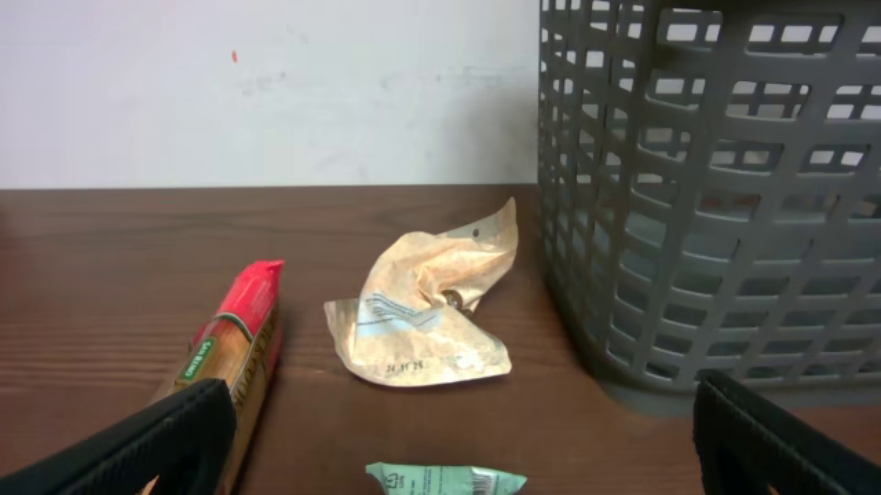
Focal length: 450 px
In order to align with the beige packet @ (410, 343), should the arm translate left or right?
Left
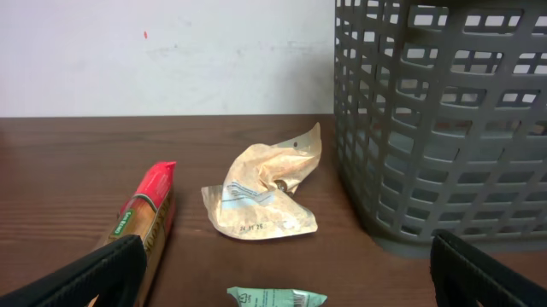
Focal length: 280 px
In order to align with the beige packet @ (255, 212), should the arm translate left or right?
Left
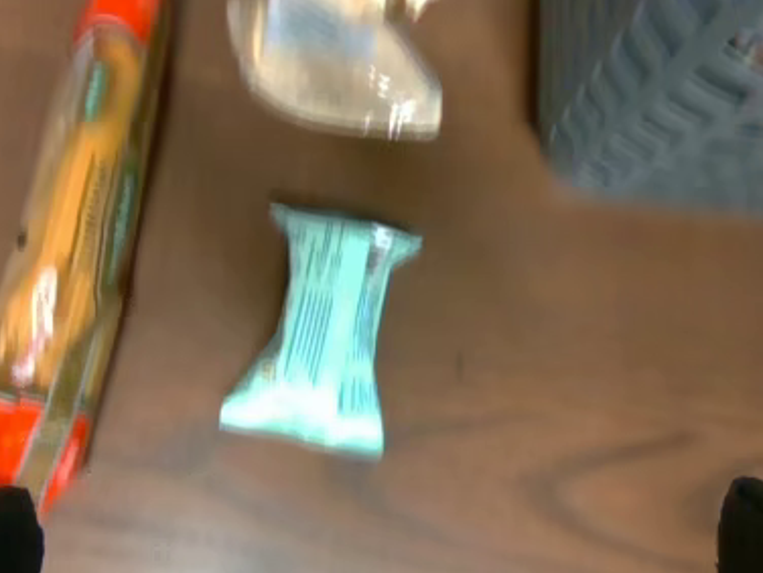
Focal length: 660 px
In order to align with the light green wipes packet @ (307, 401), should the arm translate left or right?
Left
